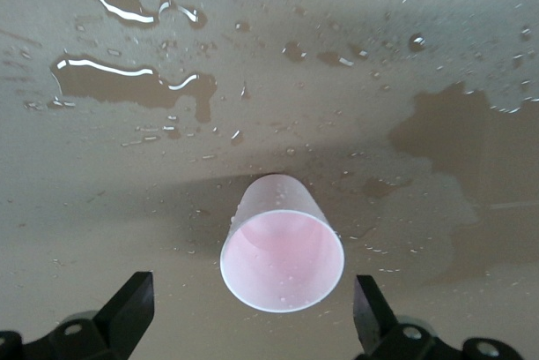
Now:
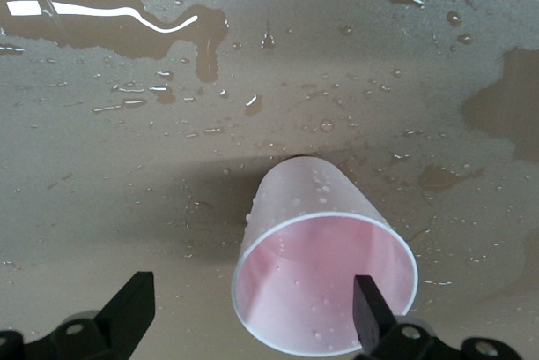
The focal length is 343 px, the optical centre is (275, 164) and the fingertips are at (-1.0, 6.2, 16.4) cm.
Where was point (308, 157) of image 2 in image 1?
[278, 174]
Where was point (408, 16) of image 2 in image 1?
[342, 74]
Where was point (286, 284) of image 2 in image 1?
[262, 266]
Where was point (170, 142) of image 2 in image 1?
[177, 166]
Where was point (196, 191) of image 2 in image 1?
[197, 201]
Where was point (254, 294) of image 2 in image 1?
[237, 271]
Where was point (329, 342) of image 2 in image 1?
[290, 303]
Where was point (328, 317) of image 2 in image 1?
[291, 287]
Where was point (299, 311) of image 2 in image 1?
[270, 284]
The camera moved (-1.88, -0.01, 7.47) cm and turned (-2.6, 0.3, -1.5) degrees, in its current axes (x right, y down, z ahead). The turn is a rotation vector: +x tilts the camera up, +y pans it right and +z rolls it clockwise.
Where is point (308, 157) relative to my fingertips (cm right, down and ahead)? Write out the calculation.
In image 1: (278, 174)
Lens distortion: small
With the camera's turn undone = (278, 174) rotated by (2.6, -0.3, 1.5) degrees = (276, 158)
Disparity in x = 276 - 308 = -32 px
Pixels from centre = 276 - 275 = 1 px
Depth = (focal length * move right - pixels from centre * move ahead) / disparity = (343 * (-1.88) - 1 * 7.47) / (-32) = (-644.84 - 7.47) / (-32) = -652.31 / (-32) = 20.4 cm
Right of the camera = (x - centre x) * depth / focal length = (308 - 275) * 20.4 / 343 = 2.0 cm
Down from the camera = (y - centre y) * depth / focal length = (157 - 164) * 20.4 / 343 = -0.4 cm
Offset = (right, down, depth) - fingertips = (2.0, -0.4, 20.4) - (-1.0, 6.2, 16.4) = (3.0, -6.6, 4.0) cm
Between the fingers? no
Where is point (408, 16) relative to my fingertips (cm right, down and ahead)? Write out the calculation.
In image 1: (342, 74)
Lens distortion: small
With the camera's turn undone = (342, 74) rotated by (2.6, -0.3, 1.5) degrees = (344, 59)
Disparity in x = 344 - 408 = -64 px
Pixels from centre = 344 - 275 = 69 px
Depth = (focal length * move right - pixels from centre * move ahead) / disparity = (343 * (-1.88) - 69 * 7.47) / (-64) = (-644.84 - 515.43) / (-64) = -1160.27 / (-64) = 18.1 cm
Right of the camera = (x - centre x) * depth / focal length = (408 - 275) * 18.1 / 343 = 7.0 cm
Down from the camera = (y - centre y) * depth / focal length = (16 - 164) * 18.1 / 343 = -7.8 cm
Offset = (right, down, depth) - fingertips = (7.0, -7.8, 18.1) - (-1.0, 6.2, 16.4) = (8.0, -14.0, 1.7) cm
Between the fingers? no
